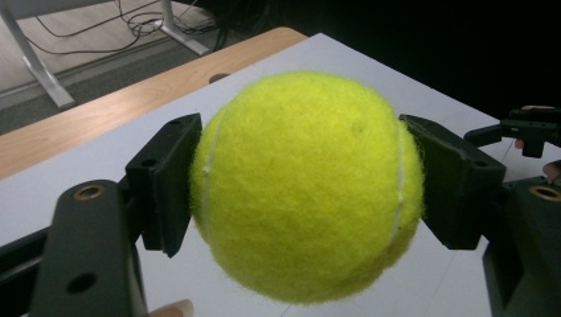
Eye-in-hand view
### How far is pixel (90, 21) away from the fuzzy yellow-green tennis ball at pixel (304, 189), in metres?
2.462 m

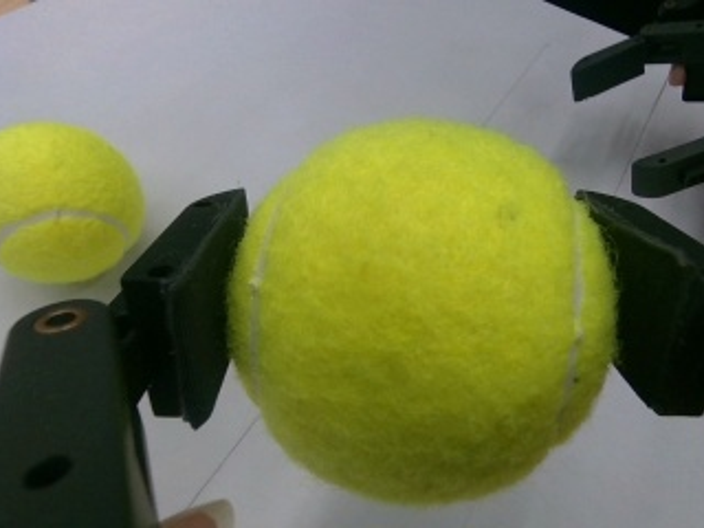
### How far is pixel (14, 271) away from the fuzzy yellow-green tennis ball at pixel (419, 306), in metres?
0.185 m

